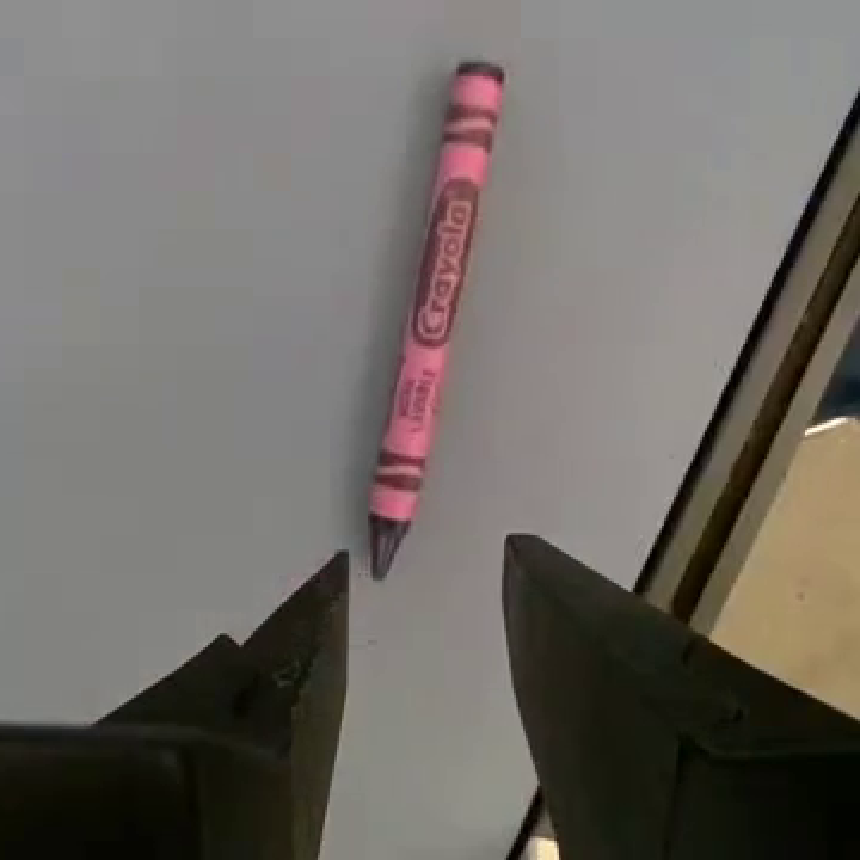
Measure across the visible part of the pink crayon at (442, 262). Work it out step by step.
Physical span ≈ 9.4 cm
Opposite edges: (380, 578), (482, 62)
Span in pixels = √((482 − 380)² + (578 − 62)²) = 526 px
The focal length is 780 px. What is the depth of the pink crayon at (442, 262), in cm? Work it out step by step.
Distance = focal length × physical span ÷ span in pixels = 780 × 9.4 ÷ 526 = 13.9 cm
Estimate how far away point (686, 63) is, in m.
0.15
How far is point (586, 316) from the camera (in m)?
0.15
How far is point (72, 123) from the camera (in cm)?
12.8
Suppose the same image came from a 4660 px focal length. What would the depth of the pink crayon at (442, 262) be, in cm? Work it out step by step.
Distance = focal length × physical span ÷ span in pixels = 4660 × 9.4 ÷ 526 = 83.3 cm
